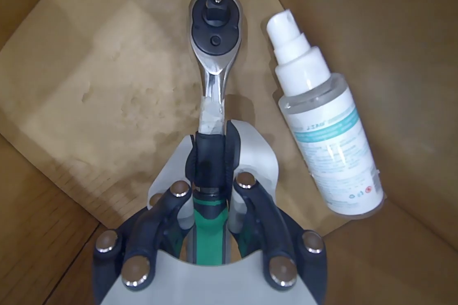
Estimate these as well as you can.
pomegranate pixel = Not visible
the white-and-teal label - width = 4 centimetres
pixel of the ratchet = (215, 33)
